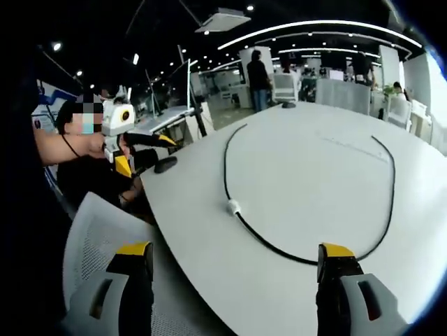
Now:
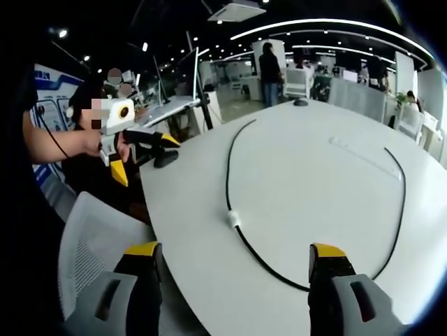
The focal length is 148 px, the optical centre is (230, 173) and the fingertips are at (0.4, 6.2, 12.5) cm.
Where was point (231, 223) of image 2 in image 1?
[232, 211]
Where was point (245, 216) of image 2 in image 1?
[244, 204]
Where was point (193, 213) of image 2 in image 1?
[196, 207]
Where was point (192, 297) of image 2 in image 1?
[201, 285]
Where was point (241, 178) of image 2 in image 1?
[237, 173]
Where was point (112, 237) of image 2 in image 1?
[118, 236]
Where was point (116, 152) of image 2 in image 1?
[120, 150]
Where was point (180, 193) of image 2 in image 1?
[182, 192]
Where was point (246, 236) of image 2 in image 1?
[246, 220]
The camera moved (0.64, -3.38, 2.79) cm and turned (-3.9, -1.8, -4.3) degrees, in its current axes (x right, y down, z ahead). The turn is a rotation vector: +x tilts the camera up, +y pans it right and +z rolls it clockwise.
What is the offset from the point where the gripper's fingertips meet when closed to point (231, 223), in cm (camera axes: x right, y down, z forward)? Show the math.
Same point in image 1: (232, 211)
Lens distortion: small
With the camera's turn undone = (232, 211) rotated by (3.9, 1.8, 4.3) degrees = (234, 201)
Disparity in y = 201 - 223 = -22 px
Pixels from centre = 201 - 173 = 28 px
Depth = (focal length * move down - pixels from centre * move ahead) / disparity = (148 * (-3.38) - 28 * 2.79) / (-22) = (-500.24 - 78.12) / (-22) = -578.36 / (-22) = 26.3 cm
Right of the camera: about 0.2 cm
Down from the camera: about 9.1 cm
Offset = (right, down, depth) - fingertips = (0.2, 9.1, 26.3) - (0.4, 6.2, 12.5) = (-0.2, 2.9, 13.8) cm
If I closed now, would that point be between the fingertips? no
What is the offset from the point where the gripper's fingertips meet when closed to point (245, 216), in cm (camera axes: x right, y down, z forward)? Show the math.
Same point in image 1: (244, 204)
Lens distortion: small
With the camera's turn undone = (244, 204) rotated by (3.9, 1.8, 4.3) degrees = (247, 195)
Disparity in y = 195 - 216 = -21 px
Pixels from centre = 195 - 173 = 22 px
Depth = (focal length * move down - pixels from centre * move ahead) / disparity = (148 * (-3.38) - 22 * 2.79) / (-21) = (-500.24 - 61.38) / (-21) = -561.62 / (-21) = 26.7 cm
Right of the camera: about 2.8 cm
Down from the camera: about 8.0 cm
Offset = (right, down, depth) - fingertips = (2.8, 8.0, 26.7) - (0.4, 6.2, 12.5) = (2.4, 1.8, 14.2) cm
If I closed now, would that point be between the fingertips? no
